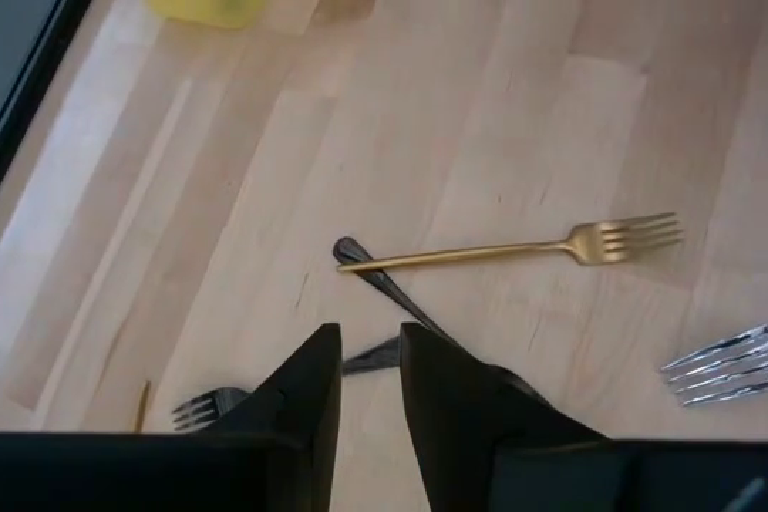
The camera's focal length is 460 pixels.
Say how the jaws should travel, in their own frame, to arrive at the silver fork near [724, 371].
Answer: right by 17.9 cm, down by 6.8 cm and forward by 8.9 cm
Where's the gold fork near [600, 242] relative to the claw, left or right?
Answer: right
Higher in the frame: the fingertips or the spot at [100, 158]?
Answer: the spot at [100, 158]
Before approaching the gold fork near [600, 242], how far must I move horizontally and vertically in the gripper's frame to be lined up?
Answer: right by 14.4 cm and down by 2.2 cm
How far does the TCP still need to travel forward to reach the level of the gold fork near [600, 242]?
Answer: ~14.9 cm
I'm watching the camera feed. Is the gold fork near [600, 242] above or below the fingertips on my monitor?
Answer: above
